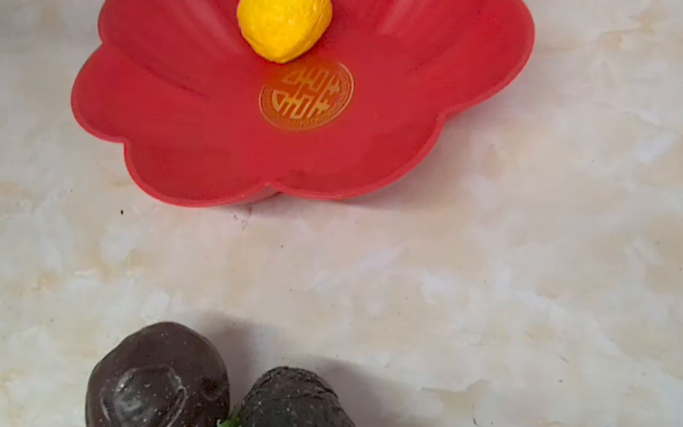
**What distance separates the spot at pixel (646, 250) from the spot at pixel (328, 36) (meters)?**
0.231 meters

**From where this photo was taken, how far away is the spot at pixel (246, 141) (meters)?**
0.365 meters

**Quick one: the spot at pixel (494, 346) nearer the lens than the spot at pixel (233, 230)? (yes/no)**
yes

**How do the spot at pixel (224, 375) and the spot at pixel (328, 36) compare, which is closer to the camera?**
the spot at pixel (224, 375)

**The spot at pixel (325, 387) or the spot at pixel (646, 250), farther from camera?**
the spot at pixel (646, 250)

